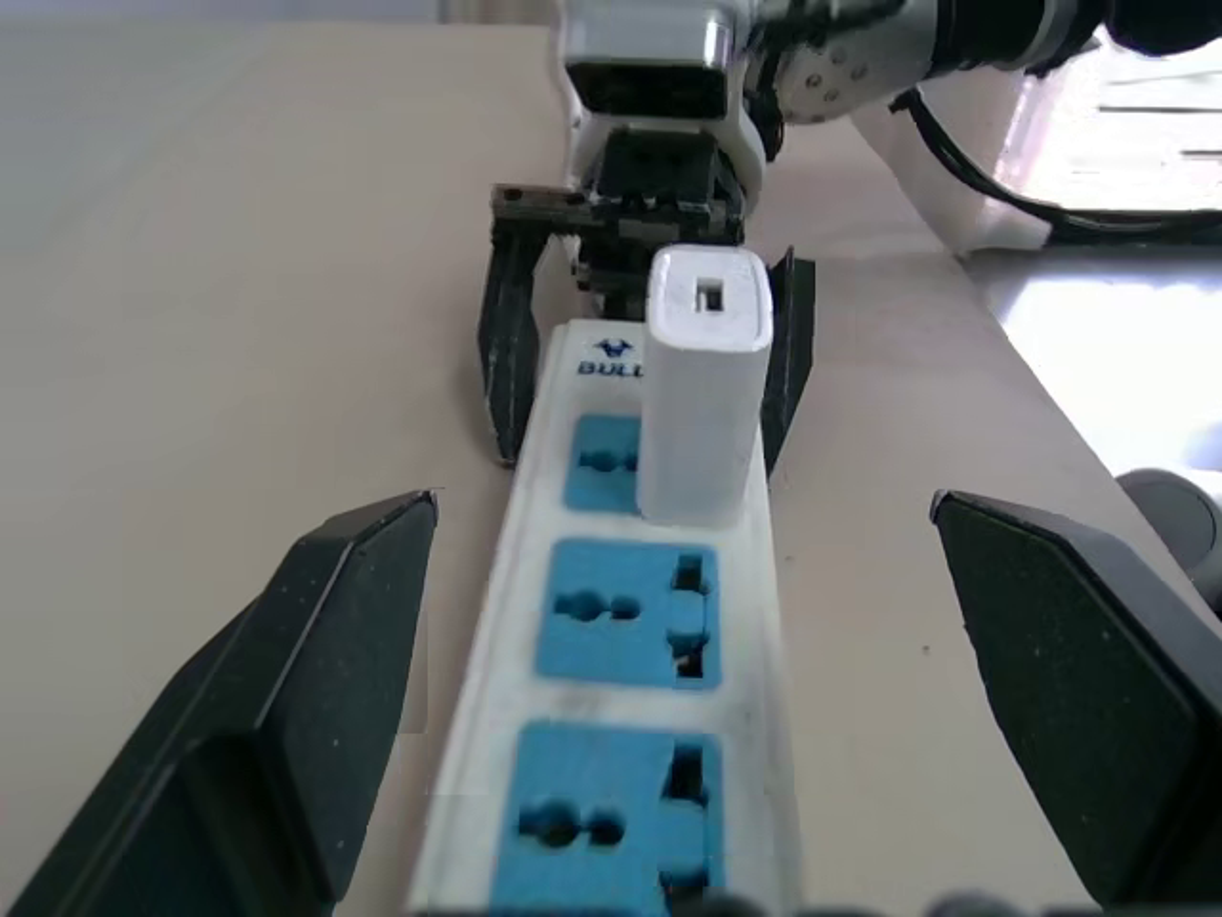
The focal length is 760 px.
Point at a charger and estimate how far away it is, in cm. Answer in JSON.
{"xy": [699, 394], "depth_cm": 13.4}
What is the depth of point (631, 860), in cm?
10.4
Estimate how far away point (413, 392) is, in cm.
24.8
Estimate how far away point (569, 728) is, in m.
0.12
